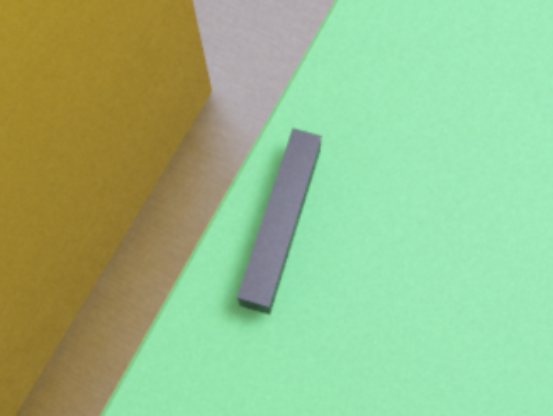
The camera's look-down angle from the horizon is 72°.
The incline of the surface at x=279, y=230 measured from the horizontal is 0°.
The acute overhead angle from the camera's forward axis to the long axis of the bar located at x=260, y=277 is 20°.
